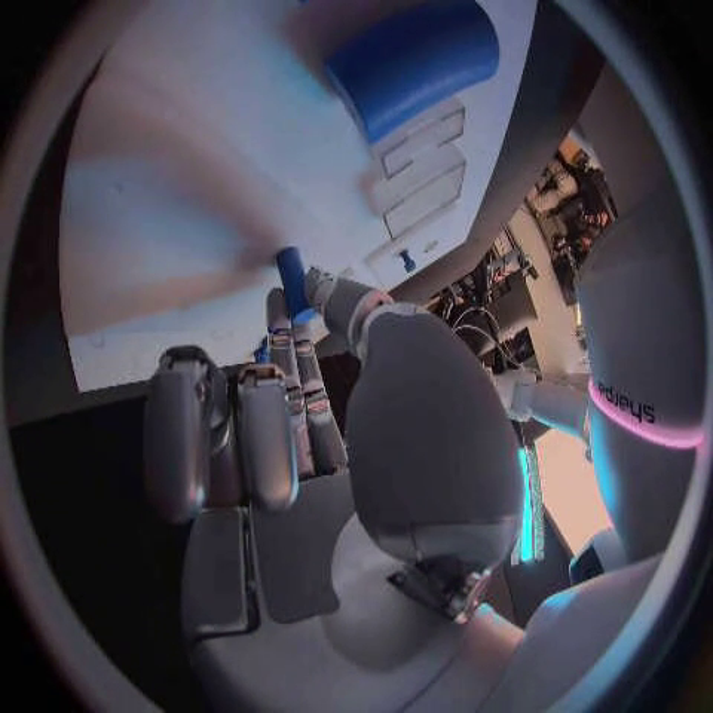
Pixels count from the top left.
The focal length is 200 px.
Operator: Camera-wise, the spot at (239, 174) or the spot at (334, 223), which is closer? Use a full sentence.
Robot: Of the spot at (334, 223) and the spot at (239, 174), the one nearer the lens is the spot at (239, 174).
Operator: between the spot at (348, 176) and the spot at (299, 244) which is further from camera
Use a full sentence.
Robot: Of the pair the spot at (348, 176) and the spot at (299, 244), the one farther out is the spot at (299, 244).
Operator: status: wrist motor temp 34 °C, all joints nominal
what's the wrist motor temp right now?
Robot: The wrist motor is at 34 °C.
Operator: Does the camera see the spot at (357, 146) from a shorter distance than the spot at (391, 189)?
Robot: yep
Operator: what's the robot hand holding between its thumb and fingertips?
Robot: a small blue cylinder
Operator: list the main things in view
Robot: robot hand, blue objects, clear plastic pieces, white table, robot body, cables
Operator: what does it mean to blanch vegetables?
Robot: boil briefly, then chill in ice water
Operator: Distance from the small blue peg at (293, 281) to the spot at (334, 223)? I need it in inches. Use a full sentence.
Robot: Between the spot at (334, 223) and the small blue peg at (293, 281), the distance is 2.0 in.
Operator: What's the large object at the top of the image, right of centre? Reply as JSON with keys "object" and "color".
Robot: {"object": "curved cylindrical object", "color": "blue"}
